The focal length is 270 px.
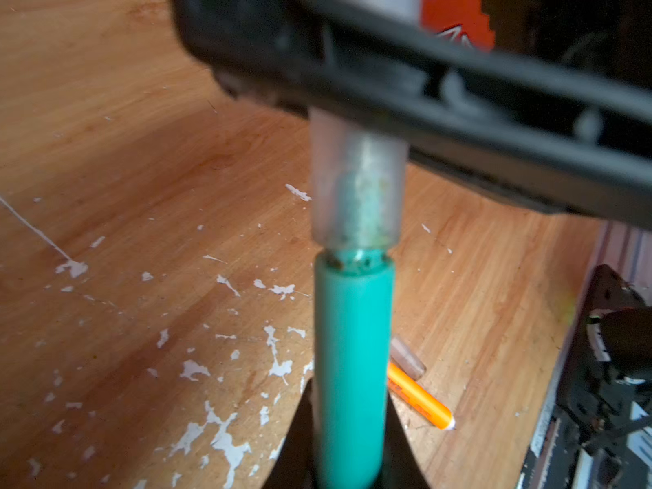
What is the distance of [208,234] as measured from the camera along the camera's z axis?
0.234 meters

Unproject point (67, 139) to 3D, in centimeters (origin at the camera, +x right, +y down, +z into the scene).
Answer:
(-21.1, -8.1, 23.4)

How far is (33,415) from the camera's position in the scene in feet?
0.566

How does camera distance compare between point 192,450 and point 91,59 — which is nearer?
point 192,450

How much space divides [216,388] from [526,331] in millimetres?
292

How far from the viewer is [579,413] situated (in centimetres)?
25.1

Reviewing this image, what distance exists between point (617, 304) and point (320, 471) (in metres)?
0.436

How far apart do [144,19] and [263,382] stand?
1.203 feet

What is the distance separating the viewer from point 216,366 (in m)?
0.202

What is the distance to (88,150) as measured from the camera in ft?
0.770

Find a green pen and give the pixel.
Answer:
(350, 360)

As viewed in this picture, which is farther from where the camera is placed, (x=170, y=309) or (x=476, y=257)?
(x=476, y=257)

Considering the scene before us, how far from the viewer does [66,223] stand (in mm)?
212

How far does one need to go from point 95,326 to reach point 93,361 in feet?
0.069

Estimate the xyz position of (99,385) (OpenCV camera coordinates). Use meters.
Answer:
(-0.142, 0.083, 0.184)

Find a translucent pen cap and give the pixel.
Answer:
[354,186]

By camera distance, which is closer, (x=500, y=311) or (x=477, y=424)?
(x=477, y=424)

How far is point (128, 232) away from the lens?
0.220m

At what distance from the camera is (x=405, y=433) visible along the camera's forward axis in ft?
0.236
